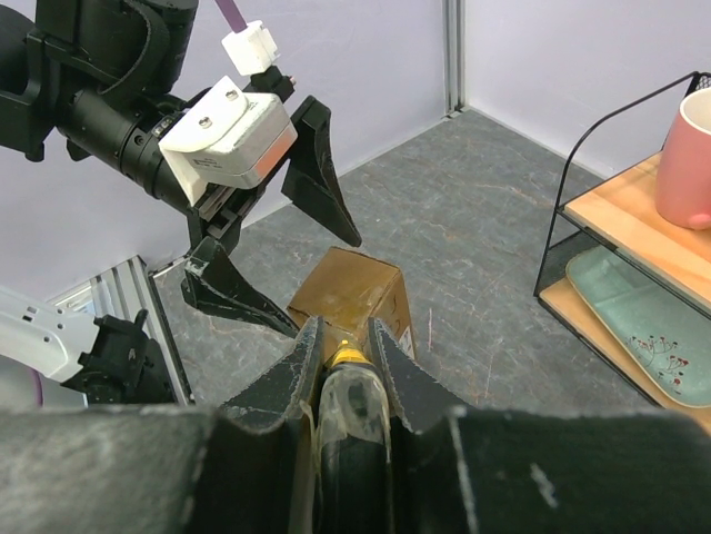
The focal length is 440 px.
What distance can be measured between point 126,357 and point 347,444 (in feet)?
1.647

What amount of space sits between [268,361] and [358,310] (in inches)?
12.05

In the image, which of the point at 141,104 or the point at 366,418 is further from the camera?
the point at 141,104

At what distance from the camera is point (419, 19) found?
0.800 metres

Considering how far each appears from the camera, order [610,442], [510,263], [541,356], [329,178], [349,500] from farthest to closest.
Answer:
[510,263] → [541,356] → [329,178] → [349,500] → [610,442]

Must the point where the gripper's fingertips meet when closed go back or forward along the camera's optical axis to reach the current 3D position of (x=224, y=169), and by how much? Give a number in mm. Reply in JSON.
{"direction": "forward", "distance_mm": 49}

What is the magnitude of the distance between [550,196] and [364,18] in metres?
0.437

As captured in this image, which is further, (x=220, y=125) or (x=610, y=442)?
(x=220, y=125)

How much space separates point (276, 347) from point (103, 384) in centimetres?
21.2

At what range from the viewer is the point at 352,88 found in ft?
2.680

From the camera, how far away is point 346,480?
75mm

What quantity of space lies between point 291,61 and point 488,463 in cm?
79.3

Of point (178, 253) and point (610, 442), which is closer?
point (610, 442)

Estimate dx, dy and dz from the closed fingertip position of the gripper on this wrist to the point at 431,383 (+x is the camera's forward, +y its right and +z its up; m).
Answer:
(-0.057, 0.018, -0.004)

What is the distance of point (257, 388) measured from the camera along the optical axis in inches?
3.49

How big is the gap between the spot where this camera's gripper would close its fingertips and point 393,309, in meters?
0.215

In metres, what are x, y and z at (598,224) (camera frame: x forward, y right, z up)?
(0.426, 0.241, 0.043)

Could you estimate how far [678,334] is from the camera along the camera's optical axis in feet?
1.585

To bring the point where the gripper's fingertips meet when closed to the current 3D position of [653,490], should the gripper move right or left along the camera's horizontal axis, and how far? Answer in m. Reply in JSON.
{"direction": "right", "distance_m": 0.023}

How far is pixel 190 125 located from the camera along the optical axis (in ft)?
0.646

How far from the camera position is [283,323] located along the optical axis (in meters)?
0.301

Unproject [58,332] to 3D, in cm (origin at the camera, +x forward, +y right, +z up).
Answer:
(43.8, -30.0, -6.5)

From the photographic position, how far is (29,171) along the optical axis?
62.9 centimetres

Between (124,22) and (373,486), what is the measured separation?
9.78 inches

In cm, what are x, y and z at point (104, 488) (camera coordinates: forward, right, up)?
(3.1, -1.8, -1.6)

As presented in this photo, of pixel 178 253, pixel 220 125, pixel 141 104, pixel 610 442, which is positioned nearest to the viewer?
pixel 610 442

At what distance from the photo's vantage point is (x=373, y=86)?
2.743 ft
